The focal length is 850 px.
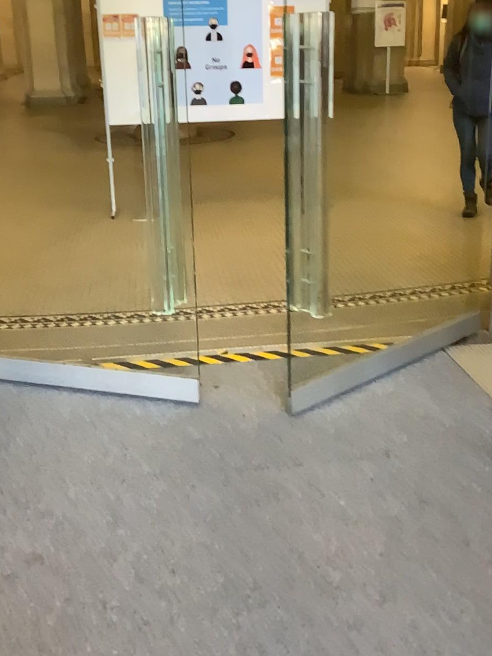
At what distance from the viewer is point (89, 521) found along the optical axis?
2.73 metres

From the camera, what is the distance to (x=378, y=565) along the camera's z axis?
2.48m

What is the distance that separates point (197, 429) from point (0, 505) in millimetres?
822

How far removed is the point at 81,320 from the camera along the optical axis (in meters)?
4.42

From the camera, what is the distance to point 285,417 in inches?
134

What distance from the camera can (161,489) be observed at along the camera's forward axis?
290 cm

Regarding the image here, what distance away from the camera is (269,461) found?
307 centimetres

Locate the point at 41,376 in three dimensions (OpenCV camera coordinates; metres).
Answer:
(-0.90, 0.21, 3.76)

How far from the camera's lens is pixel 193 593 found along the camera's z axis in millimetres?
2386

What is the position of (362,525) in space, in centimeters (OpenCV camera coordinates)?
(36, 61, 267)

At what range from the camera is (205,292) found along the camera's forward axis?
476 centimetres

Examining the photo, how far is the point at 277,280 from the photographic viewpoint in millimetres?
4938

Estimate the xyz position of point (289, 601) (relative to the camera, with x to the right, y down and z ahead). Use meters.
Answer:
(0.12, 0.73, 2.35)

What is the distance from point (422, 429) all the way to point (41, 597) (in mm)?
1550
